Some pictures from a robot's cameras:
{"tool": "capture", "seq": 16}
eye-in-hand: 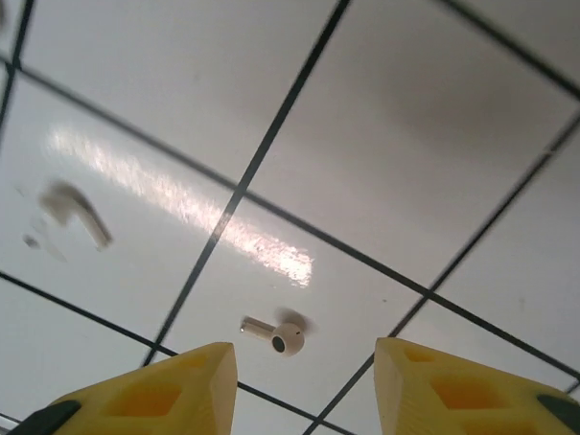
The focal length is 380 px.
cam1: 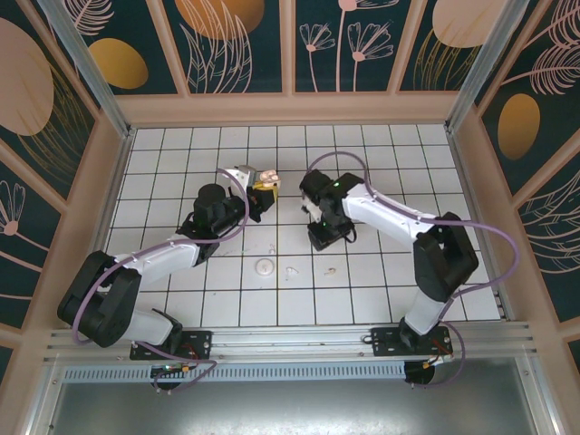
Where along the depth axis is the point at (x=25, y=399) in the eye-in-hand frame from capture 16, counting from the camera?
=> 21.9 cm
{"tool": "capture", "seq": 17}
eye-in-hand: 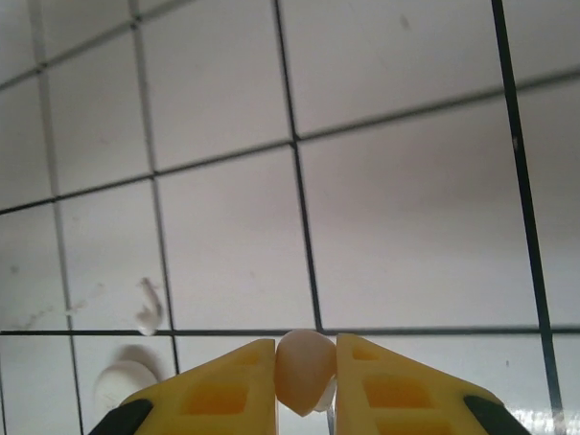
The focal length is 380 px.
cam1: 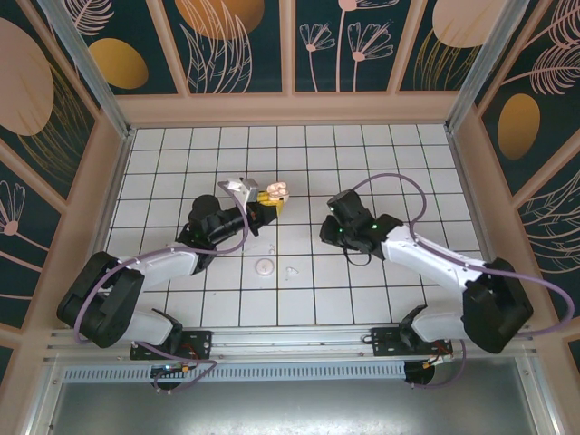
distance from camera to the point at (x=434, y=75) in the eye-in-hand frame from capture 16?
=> 14.0 cm
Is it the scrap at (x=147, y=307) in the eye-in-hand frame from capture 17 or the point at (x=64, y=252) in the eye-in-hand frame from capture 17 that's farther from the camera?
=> The point at (x=64, y=252) in the eye-in-hand frame from capture 17
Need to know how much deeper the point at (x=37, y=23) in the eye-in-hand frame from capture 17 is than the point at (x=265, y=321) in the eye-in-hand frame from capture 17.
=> 8.1 cm
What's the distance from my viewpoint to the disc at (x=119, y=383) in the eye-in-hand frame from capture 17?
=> 23.2 cm
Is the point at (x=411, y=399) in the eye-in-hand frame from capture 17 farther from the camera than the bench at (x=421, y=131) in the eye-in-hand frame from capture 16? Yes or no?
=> No
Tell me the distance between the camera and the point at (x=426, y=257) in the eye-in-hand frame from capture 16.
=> 16.9 cm
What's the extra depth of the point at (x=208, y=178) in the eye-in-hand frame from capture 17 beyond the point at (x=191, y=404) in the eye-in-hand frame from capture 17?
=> 15.5 cm
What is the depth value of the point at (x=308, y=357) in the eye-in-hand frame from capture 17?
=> 8.1 cm
